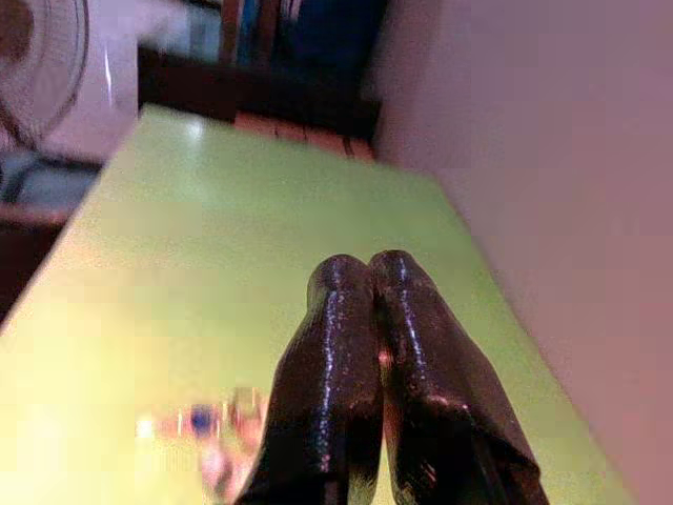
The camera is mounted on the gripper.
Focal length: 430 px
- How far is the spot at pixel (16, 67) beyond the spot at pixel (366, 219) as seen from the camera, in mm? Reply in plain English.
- How much farther the spot at pixel (16, 67) is than the spot at pixel (366, 219) from the camera: 115 millimeters.
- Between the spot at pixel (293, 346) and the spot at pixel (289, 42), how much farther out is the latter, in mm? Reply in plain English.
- From the viewpoint, the spot at pixel (289, 42) is farther than the spot at pixel (293, 346) by approximately 953 millimeters.
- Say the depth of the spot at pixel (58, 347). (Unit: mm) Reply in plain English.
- Looking through the camera, the spot at pixel (58, 347) is about 269 millimeters away.
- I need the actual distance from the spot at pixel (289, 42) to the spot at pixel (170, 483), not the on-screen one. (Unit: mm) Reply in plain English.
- A string stretched from the spot at pixel (289, 42) to the spot at pixel (170, 483) would measure 1008 millimeters.
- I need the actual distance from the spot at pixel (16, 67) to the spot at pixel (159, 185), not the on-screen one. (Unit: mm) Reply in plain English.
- The 3D distance between the spot at pixel (16, 67) and the spot at pixel (159, 185) comes to 407 millimeters.
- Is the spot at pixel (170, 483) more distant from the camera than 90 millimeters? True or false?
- true
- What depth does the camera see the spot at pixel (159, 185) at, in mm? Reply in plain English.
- Judging by eye, the spot at pixel (159, 185) is 440 millimeters from the camera.
